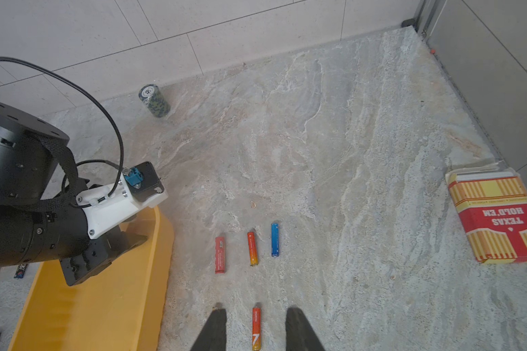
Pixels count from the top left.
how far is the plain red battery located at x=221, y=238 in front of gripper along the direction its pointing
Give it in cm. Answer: Approx. 21 centimeters
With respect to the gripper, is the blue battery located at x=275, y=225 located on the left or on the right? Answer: Right
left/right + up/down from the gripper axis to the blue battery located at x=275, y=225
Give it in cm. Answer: Right 3 centimeters / down 10 centimeters
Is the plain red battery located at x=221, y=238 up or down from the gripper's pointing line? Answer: Down
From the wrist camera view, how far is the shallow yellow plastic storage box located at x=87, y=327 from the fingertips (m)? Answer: Approx. 0.36 meters
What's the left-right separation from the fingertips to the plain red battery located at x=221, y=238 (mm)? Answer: Left 52 millimeters
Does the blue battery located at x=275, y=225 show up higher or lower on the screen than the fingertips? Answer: Higher
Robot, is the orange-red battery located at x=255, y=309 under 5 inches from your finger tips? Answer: No
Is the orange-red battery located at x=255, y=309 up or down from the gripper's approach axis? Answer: Down
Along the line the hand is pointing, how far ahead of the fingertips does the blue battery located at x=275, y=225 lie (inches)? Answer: Approx. 8 inches
